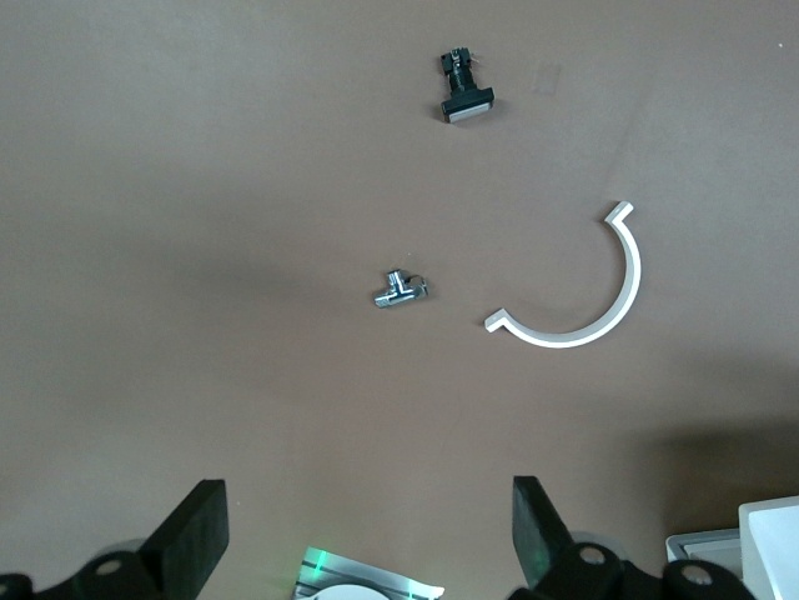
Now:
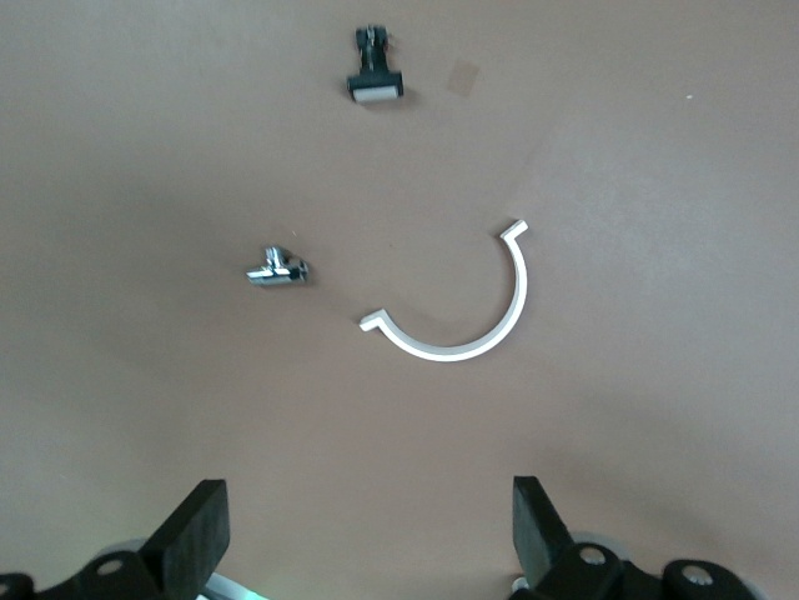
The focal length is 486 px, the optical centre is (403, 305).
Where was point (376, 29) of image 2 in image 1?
[459, 51]
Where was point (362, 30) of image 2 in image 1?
[447, 55]
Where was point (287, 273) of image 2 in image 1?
[411, 291]
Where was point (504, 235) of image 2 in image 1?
[611, 219]
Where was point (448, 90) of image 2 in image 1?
[535, 93]
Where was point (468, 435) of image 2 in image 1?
[601, 411]
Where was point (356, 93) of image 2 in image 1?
[451, 116]
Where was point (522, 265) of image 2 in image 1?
[633, 243]
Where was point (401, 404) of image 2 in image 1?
[532, 393]
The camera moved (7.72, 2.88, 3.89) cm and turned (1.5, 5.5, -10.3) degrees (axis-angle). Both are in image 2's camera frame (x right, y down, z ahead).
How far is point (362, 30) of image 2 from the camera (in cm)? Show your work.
Same point in image 1: (447, 55)
Lens distortion: small
Without the rotation = (447, 55) rotated by (-1.5, -5.5, 10.3) degrees = (442, 80)
Disparity in x = 442 − 362 = 80 px
Pixels from centre = 442 − 403 = 39 px
Depth = (focal length × move right − pixels from centre × move ahead) / disparity = (486 × 7.72 − 39 × 3.89) / 80 = (3751.92 − 151.71) / 80 = 3600.21 / 80 = 45.0 cm
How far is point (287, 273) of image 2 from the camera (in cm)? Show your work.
Same point in image 1: (411, 291)
Lens distortion: small
Without the rotation = (411, 291) rotated by (-1.5, -5.5, 10.3) degrees = (366, 301)
Disparity in x = 366 − 287 = 79 px
Pixels from centre = 366 − 403 = -37 px
Depth = (focal length × move right − pixels from centre × move ahead) / disparity = (486 × 7.72 − (-37) × 3.89) / 79 = (3751.92 − (-143.93)) / 79 = 3895.85 / 79 = 49.3 cm
